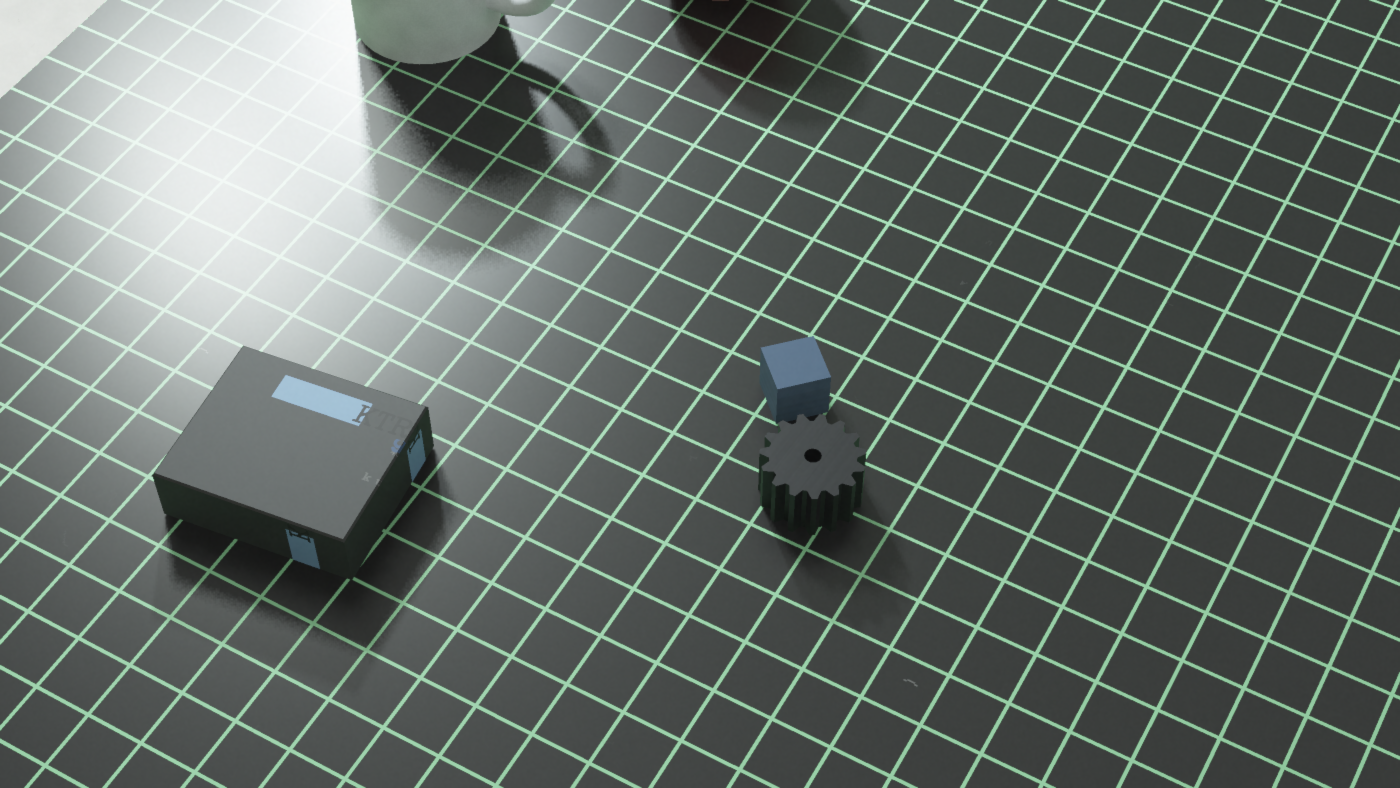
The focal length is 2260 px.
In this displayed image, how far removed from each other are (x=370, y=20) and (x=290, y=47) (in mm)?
44

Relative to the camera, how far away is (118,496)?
2.911ft

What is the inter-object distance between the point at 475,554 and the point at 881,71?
31.9 centimetres

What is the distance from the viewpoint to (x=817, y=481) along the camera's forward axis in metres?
0.86

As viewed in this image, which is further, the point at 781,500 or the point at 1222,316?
the point at 1222,316

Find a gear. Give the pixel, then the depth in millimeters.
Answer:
(811, 474), 865 millimeters

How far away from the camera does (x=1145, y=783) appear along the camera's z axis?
0.81 meters

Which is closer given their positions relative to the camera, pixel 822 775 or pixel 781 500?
pixel 822 775

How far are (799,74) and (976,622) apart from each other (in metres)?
0.30

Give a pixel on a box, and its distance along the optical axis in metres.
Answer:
(295, 461), 0.865 metres

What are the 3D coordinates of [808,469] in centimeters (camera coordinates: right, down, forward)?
(4.2, 2.9, 86.6)

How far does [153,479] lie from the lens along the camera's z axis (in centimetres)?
86.4

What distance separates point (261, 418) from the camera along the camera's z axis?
0.88m

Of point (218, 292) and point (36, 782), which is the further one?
point (218, 292)

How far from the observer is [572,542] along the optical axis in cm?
87.4

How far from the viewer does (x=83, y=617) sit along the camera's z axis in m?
0.85

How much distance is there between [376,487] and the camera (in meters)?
0.86

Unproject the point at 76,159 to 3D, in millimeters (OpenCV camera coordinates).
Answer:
(-276, -104, 1003)

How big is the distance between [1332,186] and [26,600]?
576 mm
